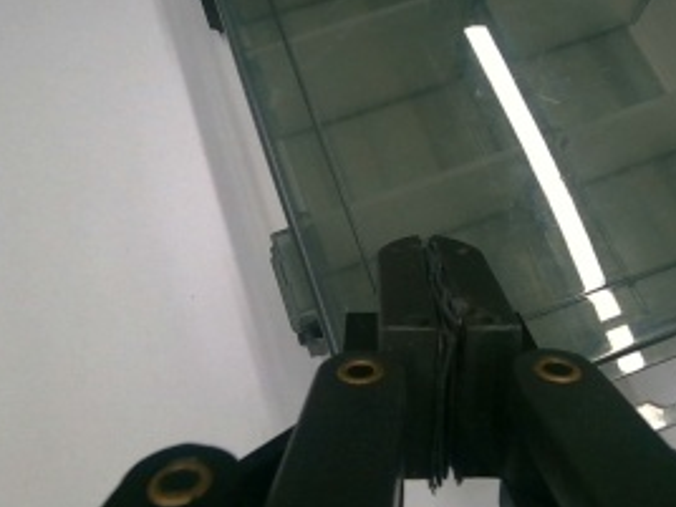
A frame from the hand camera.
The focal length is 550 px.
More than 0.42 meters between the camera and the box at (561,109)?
no
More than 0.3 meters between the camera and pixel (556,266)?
no
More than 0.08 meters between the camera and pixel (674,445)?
yes
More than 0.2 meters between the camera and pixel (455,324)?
no
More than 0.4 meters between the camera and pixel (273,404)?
no
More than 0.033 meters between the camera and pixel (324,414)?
yes
